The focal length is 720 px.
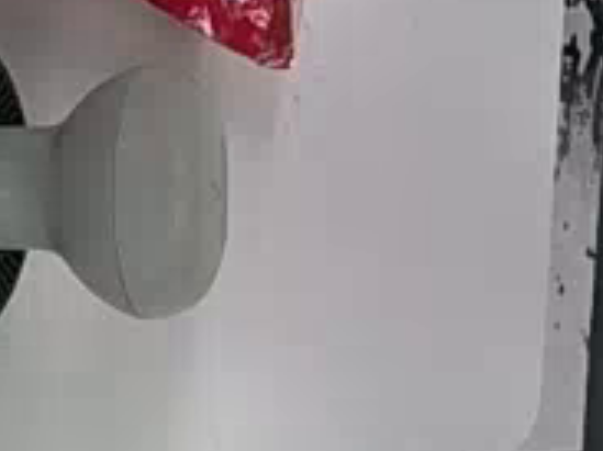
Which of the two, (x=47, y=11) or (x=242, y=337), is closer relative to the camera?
(x=47, y=11)

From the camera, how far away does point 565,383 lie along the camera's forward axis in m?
1.847

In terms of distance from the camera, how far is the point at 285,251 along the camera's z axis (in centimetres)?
33.7

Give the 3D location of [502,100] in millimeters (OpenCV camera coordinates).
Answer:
(121, -77, 442)

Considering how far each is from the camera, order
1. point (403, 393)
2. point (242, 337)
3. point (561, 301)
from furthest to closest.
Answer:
point (561, 301), point (403, 393), point (242, 337)

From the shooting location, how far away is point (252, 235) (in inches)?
12.78

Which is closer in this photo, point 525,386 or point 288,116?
point 288,116

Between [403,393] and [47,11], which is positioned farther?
[403,393]

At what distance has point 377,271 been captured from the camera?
37.4 cm

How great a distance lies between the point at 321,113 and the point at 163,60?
8.8cm

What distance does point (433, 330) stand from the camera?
0.402 metres

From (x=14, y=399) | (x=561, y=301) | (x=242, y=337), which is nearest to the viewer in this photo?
(x=14, y=399)

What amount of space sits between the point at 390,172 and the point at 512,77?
0.125 meters

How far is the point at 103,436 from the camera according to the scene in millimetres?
282

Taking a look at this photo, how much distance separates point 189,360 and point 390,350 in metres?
0.121

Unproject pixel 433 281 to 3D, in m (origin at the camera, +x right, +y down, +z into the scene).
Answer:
(0.071, 0.030, 0.401)

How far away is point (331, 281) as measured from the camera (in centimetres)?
35.5

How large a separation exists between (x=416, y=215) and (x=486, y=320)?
0.278 feet

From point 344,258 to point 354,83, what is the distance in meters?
0.088

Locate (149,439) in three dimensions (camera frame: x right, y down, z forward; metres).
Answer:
(-0.063, 0.088, 0.295)

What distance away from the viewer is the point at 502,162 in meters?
0.442

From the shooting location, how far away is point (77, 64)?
0.889 ft
